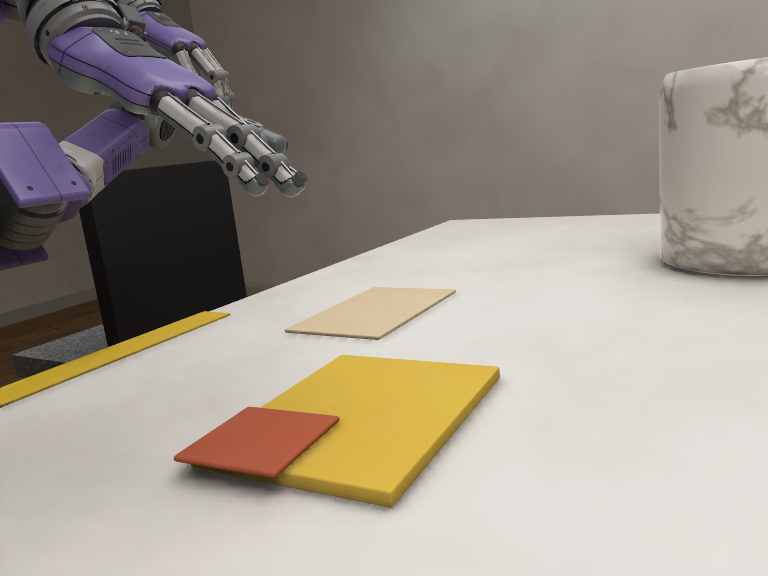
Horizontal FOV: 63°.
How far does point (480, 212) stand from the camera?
3.27m

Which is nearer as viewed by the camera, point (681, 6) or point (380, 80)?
point (681, 6)

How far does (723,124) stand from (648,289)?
8.84 inches

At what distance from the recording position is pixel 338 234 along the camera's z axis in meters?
3.76

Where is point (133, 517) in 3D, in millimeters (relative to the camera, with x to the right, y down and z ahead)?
(-164, 150, 413)

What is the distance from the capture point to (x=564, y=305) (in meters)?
0.79

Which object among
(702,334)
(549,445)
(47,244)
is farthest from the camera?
(47,244)

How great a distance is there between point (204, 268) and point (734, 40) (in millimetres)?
2291

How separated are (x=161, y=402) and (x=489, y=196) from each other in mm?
2787

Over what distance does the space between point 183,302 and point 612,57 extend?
2.20 metres

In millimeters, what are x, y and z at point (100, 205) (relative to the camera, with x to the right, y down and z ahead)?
(-615, -179, 1373)

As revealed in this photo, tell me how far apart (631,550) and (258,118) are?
12.499 feet

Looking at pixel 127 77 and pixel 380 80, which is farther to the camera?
pixel 380 80

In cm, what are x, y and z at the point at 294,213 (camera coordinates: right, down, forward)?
(-55.0, -45.8, 388.7)

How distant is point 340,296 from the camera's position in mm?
960

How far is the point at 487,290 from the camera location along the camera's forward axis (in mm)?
902

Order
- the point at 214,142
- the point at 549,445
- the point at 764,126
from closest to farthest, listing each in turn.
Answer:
the point at 214,142 → the point at 549,445 → the point at 764,126

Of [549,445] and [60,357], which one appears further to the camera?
[60,357]

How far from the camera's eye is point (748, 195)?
0.80m

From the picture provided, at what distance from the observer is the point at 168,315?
1539mm

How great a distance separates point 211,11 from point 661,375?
12.893 feet

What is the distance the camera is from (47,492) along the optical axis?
458 mm

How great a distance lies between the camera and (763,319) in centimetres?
66.0
